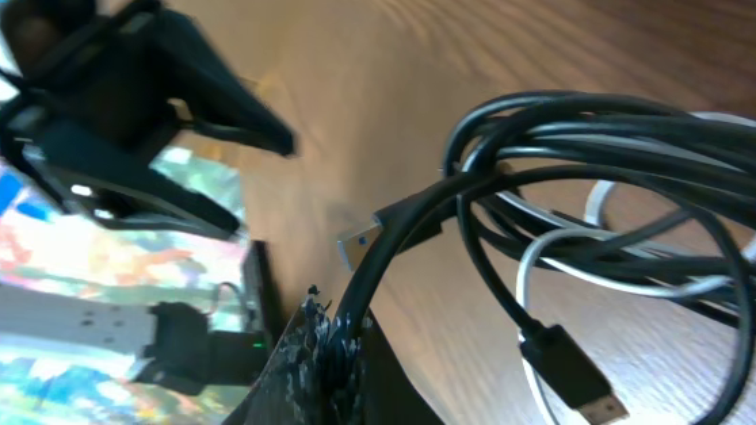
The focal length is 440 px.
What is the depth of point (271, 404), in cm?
6.0
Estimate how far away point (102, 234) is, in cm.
107.4
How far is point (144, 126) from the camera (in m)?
0.213
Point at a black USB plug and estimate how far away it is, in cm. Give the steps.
Pixel: (553, 355)
Opposite edges: (557, 393), (592, 361)
Apparent span = sqrt((592 - 557)^2 + (393 - 361)^2) = 47 px
True span ≈ 1.3 cm
Depth = focal length * true span / apparent span = 440 * 1.3 / 47 = 12.2 cm
